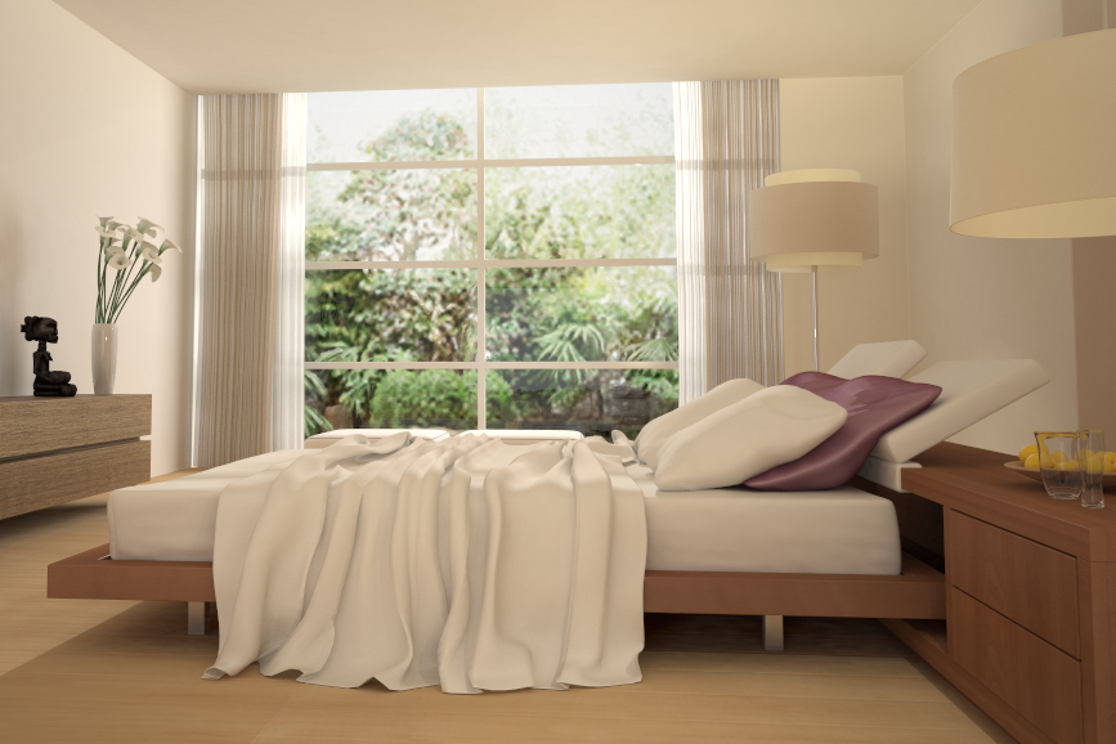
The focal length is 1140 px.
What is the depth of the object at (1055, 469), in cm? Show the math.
Opposite edges: (1056, 431), (1062, 499)
Physical span ≈ 15.0 cm
Span in the image = √((1062 - 1056)² + (499 - 431)²) = 68 px
Depth = focal length × physical span / span in the image = 1140 × 15.0 / 68 = 251.5 cm
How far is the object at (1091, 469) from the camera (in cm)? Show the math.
Opposite edges: (1089, 430), (1094, 508)
Physical span ≈ 16.0 cm
Span in the image = √((1094 - 1089)² + (508 - 430)²) = 78 px
Depth = focal length × physical span / span in the image = 1140 × 16.0 / 78 = 233.8 cm
